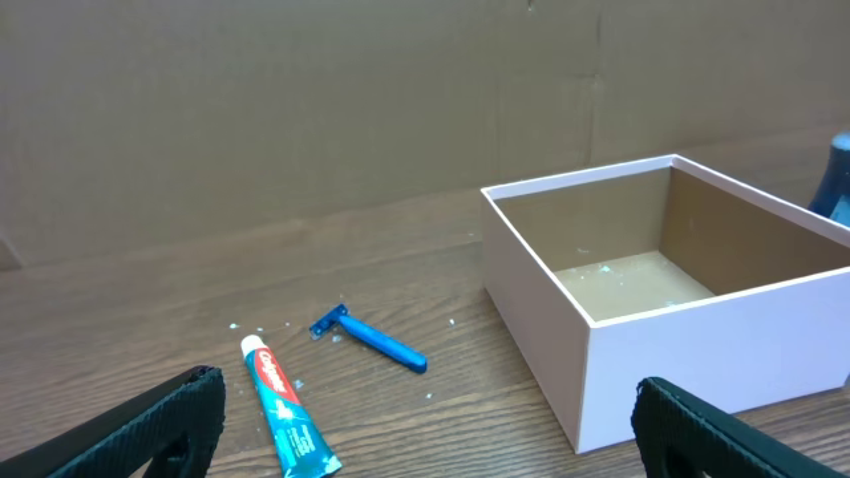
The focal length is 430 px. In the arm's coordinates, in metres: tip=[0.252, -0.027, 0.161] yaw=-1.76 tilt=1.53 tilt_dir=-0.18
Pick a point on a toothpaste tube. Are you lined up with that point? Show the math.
Toothpaste tube: pixel (308, 458)
Spot straight below the gripper: below the picture
Error right in the picture: about -0.089 m
Error up in the picture: about 0.100 m
Picture right, in the arm's axes = (cos(yaw), sin(yaw)) = (cos(-1.76), sin(-1.76)) = (-0.188, -0.982)
Picture up, in the arm's axes = (-sin(yaw), cos(yaw)) = (0.982, -0.188)
Move = error right * picture right + error up * picture up = -0.089 * (-0.188, -0.982) + 0.100 * (0.982, -0.188) = (0.115, 0.069) m
Goal = tip + move = (0.252, -0.027) + (0.115, 0.069) = (0.367, 0.042) m
Distance to move = sqrt(0.115^2 + 0.069^2) = 0.134 m
Lined up (within 0.02 m)? 0.134 >= 0.02, so no
